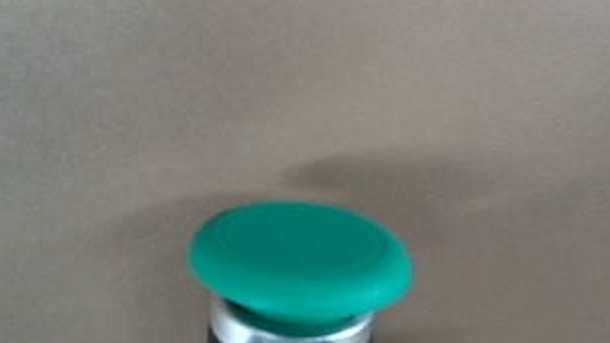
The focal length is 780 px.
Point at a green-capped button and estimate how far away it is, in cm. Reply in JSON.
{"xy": [297, 261], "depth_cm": 13.2}
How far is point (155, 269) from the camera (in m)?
0.162
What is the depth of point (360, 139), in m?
0.153
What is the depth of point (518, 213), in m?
0.154
